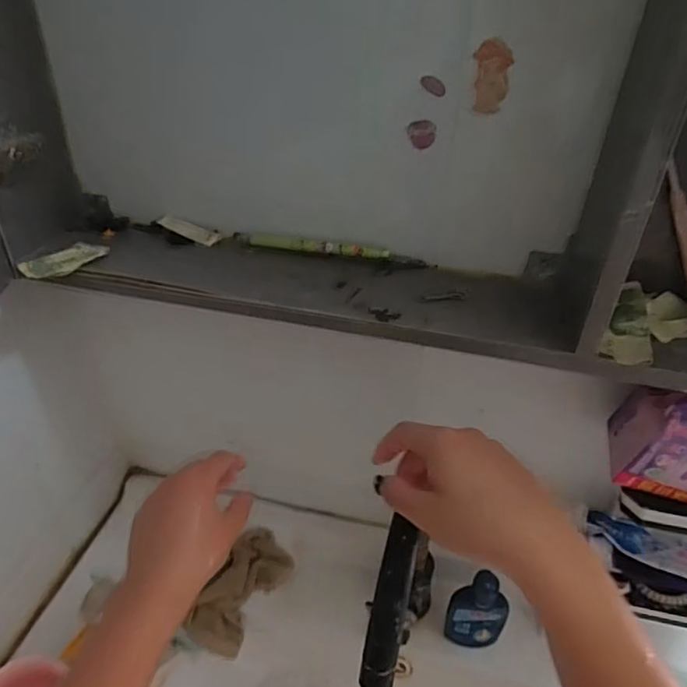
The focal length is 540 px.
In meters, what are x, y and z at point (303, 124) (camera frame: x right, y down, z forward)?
(-0.044, -0.243, 0.598)

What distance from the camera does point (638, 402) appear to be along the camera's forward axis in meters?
0.438

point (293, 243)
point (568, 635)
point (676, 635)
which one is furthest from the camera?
point (676, 635)

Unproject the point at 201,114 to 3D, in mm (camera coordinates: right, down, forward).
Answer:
(-148, -238, 562)

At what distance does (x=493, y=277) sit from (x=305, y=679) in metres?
0.524

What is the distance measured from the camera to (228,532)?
0.378m

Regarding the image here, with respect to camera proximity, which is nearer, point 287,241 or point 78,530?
point 287,241

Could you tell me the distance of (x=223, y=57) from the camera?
0.559 meters

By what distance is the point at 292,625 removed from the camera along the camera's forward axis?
2.183 ft

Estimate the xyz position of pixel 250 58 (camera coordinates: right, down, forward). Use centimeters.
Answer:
(-9.8, -30.0, 56.9)

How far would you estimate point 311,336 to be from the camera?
25.03 inches

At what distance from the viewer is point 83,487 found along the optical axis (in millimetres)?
656

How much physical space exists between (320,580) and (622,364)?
0.483 m

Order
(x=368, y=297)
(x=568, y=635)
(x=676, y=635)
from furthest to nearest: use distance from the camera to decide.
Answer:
1. (x=676, y=635)
2. (x=368, y=297)
3. (x=568, y=635)

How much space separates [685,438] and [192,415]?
0.498m

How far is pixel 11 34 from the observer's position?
0.414m

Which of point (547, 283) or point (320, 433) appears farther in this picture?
point (320, 433)

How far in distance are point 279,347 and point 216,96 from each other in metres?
0.279

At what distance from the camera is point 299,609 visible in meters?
0.674

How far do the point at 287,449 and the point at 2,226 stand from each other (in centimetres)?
38.1

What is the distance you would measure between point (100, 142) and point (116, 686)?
1.439ft

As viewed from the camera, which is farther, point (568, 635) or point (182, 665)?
point (182, 665)

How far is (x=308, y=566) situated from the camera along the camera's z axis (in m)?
0.690
